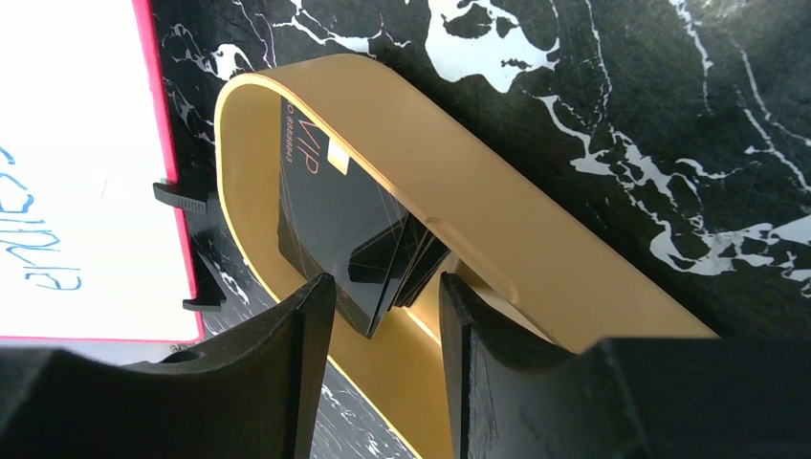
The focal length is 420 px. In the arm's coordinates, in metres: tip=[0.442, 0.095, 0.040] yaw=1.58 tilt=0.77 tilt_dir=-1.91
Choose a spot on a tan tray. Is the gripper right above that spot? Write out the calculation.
Tan tray: pixel (536, 263)
Spot straight below the gripper: (384, 282)
Offset right in the picture ≈ 0.053 m
Offset up in the picture ≈ 0.044 m
Picture right, in the arm's axes = (cos(yaw), sin(yaw)) = (cos(1.58), sin(1.58)) = (-0.009, 1.000)
Picture up, in the arm's axes = (-sin(yaw), cos(yaw)) = (-1.000, -0.009)
Move = offset right × picture right + offset up × picture up = 0.053 × (-0.009, 1.000) + 0.044 × (-1.000, -0.009) = (-0.044, 0.053) m
Goal = tip + move = (0.442, 0.095) + (-0.044, 0.053) = (0.398, 0.148) m
Length of the move = √((-0.044)² + 0.053²) = 0.069 m
Lined up (within 0.02 m)? 0.069 ≥ 0.02, so no
